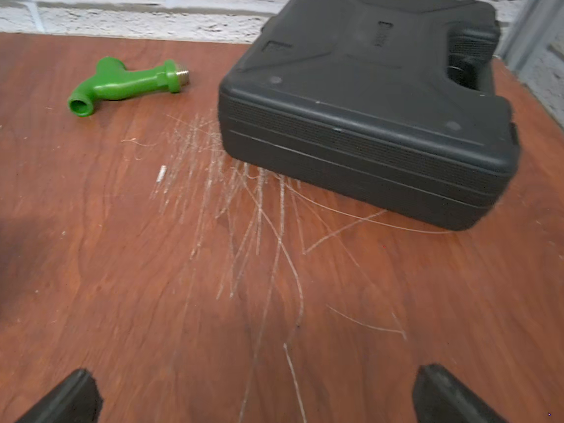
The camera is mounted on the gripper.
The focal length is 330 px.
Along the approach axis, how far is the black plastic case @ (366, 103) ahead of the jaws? 143 mm.
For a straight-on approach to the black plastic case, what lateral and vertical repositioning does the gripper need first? 63 mm right, 46 mm up.
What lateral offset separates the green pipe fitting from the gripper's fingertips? 122 mm left.
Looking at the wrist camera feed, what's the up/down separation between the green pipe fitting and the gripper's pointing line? 41 mm up.
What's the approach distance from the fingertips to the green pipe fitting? 242 mm.
